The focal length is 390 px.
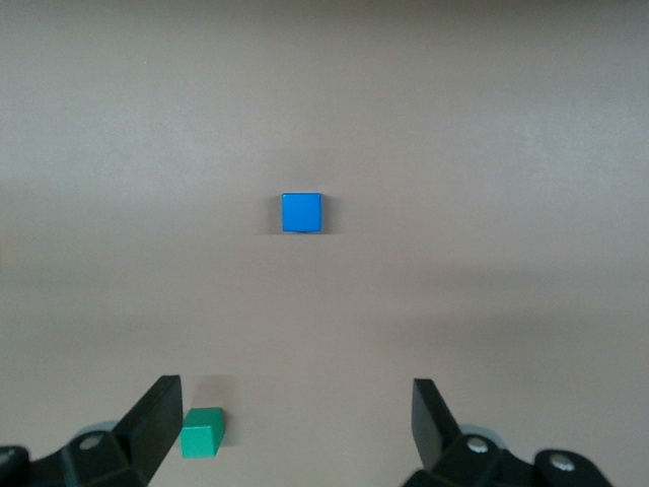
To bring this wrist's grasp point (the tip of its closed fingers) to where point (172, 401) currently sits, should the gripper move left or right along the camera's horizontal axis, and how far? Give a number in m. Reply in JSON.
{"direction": "left", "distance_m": 0.046}

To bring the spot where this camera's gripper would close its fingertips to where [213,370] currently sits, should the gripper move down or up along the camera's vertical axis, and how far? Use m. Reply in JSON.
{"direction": "down", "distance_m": 0.132}

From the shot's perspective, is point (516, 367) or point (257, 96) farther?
point (516, 367)

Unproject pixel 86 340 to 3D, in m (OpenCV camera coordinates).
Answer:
(-0.365, 0.145, 0.590)

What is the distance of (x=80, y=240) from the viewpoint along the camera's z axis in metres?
0.568

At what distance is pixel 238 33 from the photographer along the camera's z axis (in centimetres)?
52.6

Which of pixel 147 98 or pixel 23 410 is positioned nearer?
pixel 147 98

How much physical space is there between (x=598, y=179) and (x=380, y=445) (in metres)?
0.509

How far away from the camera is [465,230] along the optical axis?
1.840 feet

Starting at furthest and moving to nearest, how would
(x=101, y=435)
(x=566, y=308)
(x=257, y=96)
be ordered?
1. (x=566, y=308)
2. (x=257, y=96)
3. (x=101, y=435)

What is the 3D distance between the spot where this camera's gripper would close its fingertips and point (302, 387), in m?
0.462

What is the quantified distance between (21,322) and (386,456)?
0.596m

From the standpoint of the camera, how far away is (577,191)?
0.551 metres

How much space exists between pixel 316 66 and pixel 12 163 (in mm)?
453

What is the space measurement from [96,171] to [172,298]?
0.210 metres

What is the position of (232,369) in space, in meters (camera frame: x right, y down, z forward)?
(-0.143, 0.189, 0.595)

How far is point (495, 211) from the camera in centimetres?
55.7

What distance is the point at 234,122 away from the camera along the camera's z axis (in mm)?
543

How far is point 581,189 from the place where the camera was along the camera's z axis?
55.1 centimetres

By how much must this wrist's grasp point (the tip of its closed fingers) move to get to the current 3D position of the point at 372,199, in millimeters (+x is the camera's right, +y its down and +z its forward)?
(75, -124, 392)

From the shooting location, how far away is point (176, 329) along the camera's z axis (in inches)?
23.07

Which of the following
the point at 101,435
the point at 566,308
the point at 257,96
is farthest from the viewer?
the point at 566,308

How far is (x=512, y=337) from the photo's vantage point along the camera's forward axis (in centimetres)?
58.3

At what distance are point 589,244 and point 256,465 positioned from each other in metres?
0.606

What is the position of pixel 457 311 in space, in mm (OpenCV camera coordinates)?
(193, 99, 578)

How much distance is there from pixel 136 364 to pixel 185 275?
0.162 m

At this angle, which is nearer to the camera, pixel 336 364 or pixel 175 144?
pixel 175 144
